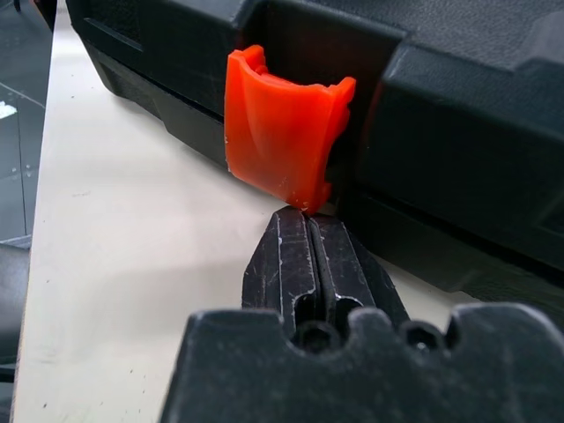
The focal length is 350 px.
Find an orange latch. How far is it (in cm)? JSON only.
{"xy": [282, 132], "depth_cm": 7.2}
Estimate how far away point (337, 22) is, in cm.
7.1
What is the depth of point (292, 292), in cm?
6.0
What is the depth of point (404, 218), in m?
0.083
